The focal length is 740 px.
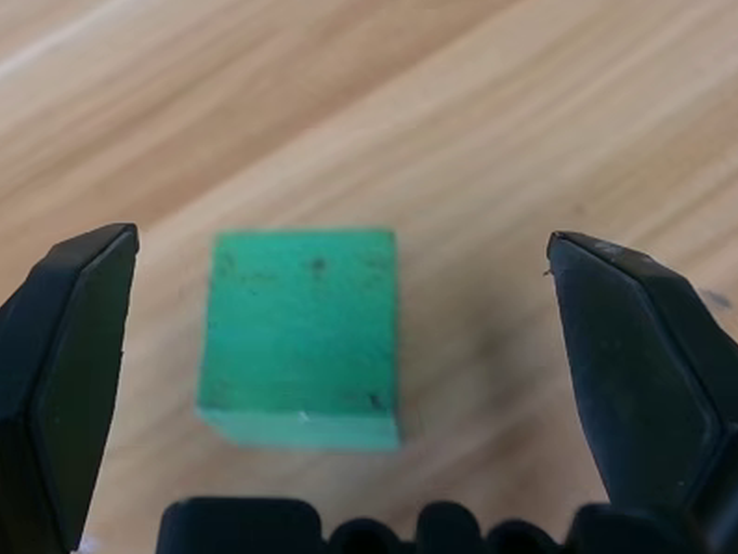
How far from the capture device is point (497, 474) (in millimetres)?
173

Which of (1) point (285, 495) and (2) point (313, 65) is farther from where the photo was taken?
(2) point (313, 65)

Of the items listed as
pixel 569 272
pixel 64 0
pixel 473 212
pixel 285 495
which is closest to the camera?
pixel 569 272

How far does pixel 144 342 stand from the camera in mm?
193

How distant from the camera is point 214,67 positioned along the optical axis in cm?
22.8

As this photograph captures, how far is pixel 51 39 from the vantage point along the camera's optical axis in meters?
0.239

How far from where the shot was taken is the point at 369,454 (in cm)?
17.7

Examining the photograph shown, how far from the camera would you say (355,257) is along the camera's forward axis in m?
0.153

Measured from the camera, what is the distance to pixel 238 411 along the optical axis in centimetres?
14.2

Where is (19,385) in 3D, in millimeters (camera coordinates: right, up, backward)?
(-37, -11, -75)

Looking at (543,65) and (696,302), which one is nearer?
(696,302)

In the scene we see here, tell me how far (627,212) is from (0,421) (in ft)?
0.544

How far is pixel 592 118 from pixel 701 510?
0.468 feet

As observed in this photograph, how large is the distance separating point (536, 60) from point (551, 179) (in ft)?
0.134

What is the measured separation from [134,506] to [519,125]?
0.471 feet

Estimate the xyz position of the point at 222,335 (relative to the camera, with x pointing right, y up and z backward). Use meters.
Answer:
(-0.030, -0.012, -0.148)

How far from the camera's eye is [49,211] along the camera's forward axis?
0.212 m
